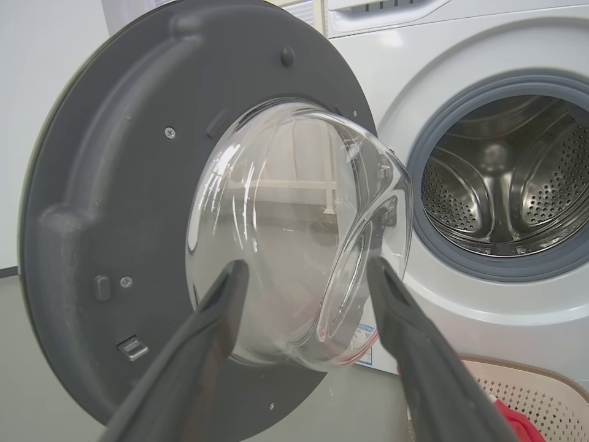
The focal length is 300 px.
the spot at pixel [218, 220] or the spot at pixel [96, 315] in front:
The spot at pixel [96, 315]
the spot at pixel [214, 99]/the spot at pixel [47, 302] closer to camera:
The spot at pixel [47, 302]
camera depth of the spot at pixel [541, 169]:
0.66 m
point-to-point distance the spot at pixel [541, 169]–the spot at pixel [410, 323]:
0.82 m
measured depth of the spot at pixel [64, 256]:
0.17 m
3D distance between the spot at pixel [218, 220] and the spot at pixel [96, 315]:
0.09 m
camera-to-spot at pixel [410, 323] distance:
0.07 m
